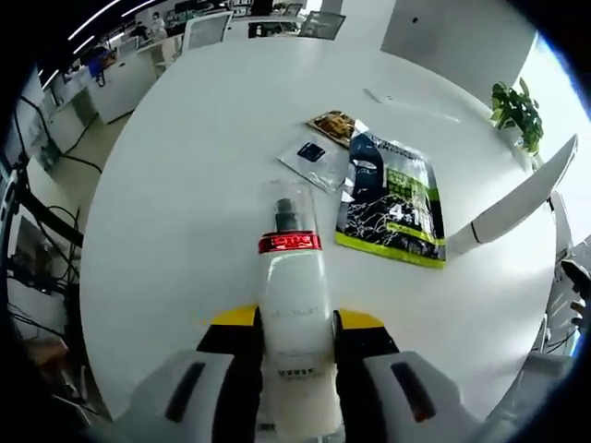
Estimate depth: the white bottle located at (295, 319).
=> 8.9 cm
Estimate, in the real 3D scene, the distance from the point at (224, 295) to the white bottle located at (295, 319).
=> 6.2 cm
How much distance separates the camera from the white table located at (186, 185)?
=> 16.2 cm
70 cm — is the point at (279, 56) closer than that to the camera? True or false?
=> True
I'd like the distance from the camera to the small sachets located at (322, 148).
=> 19.4 cm
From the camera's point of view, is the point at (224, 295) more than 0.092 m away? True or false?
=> True
